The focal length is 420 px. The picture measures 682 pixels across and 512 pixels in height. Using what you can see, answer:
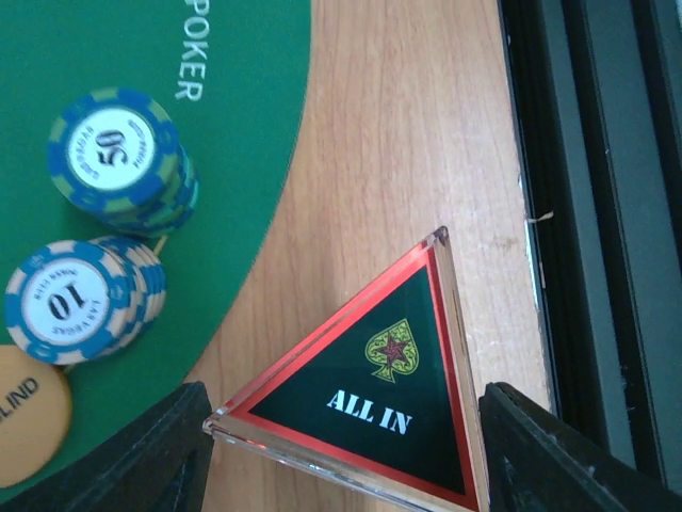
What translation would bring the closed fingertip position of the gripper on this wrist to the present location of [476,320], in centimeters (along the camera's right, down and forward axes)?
(5.2, -1.1, 6.4)

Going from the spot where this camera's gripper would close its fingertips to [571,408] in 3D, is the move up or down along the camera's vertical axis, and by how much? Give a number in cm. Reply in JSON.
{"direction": "down", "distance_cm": 2.2}

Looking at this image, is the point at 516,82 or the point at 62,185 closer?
the point at 62,185

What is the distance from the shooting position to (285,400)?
9.0cm

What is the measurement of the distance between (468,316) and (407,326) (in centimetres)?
7.7

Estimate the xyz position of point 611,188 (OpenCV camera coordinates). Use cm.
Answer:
(10.9, -2.8, 16.5)

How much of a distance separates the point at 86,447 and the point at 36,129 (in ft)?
0.412

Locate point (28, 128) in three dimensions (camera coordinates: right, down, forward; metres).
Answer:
(-0.125, -0.052, 0.167)

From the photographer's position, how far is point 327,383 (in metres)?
0.090

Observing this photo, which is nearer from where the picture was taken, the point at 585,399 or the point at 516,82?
the point at 585,399

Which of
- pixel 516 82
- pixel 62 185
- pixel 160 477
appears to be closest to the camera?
pixel 160 477

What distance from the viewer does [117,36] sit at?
0.174 m

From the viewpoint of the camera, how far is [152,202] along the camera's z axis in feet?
0.427

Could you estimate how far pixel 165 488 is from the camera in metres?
0.077

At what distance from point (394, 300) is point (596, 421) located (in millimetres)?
114

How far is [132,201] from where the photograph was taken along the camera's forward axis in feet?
0.408

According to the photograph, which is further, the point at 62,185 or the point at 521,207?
the point at 521,207

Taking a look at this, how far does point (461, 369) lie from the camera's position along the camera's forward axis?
3.61 inches

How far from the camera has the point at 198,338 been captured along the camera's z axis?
15.5cm

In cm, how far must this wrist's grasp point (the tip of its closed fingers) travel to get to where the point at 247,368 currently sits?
7.1

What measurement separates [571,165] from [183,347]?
0.167 m

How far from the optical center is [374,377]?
0.297 ft

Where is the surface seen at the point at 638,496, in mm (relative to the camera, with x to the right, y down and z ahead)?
(37, 30, 51)

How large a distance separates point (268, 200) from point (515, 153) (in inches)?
4.01

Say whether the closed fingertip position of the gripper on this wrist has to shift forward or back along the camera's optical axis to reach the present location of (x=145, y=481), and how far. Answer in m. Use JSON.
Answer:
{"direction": "back", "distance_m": 0.028}

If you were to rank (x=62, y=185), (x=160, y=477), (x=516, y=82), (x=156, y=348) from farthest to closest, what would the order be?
(x=516, y=82), (x=156, y=348), (x=62, y=185), (x=160, y=477)

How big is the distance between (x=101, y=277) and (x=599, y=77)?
206 mm
